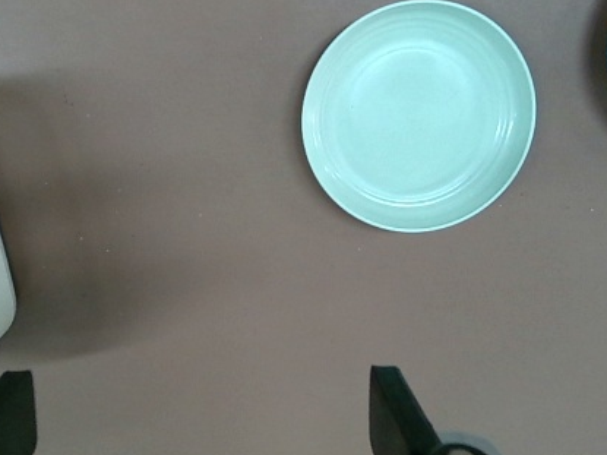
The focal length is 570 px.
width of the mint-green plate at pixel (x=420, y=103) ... 0.199 m
